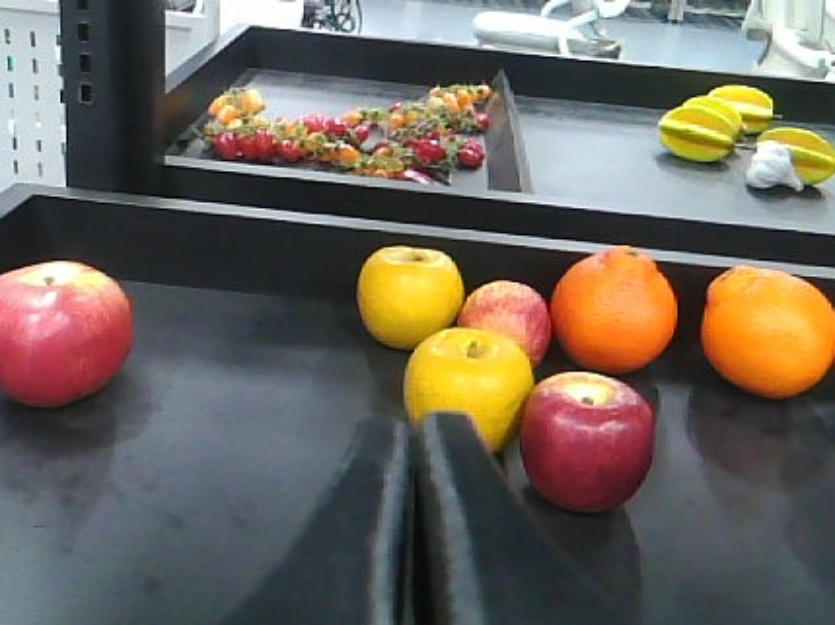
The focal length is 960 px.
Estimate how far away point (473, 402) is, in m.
0.59
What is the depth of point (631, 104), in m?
1.55
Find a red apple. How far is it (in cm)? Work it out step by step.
Position in the image: (53, 324)
Edge pixels: (52, 261), (52, 405)
Apparent size = 405 - 261 = 144 px
Actual size ~ 9.3 cm
Depth = focal length * actual size / apparent size = 960 * 9.3 / 144 = 62.0 cm
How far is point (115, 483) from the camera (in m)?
0.56
